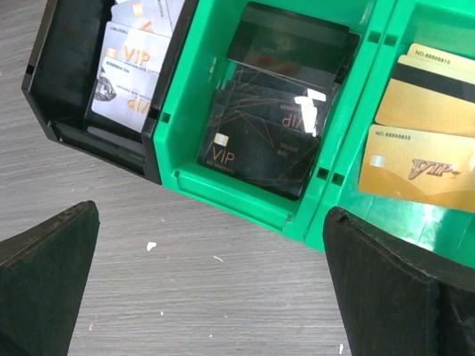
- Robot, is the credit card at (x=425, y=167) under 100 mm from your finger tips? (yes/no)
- no
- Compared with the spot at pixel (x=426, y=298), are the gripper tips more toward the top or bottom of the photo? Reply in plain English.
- The gripper tips are nearer the top of the photo than the spot at pixel (x=426, y=298).
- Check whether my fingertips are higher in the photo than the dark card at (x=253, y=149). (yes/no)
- No.
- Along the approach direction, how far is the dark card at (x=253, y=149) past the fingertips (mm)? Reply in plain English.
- Close to 132 mm.
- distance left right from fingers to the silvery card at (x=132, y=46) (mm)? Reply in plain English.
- Maybe 71 mm left.
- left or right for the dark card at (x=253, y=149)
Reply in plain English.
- The dark card at (x=253, y=149)? right.
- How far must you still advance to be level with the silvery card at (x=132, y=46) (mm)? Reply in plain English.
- I'd say 223 mm.
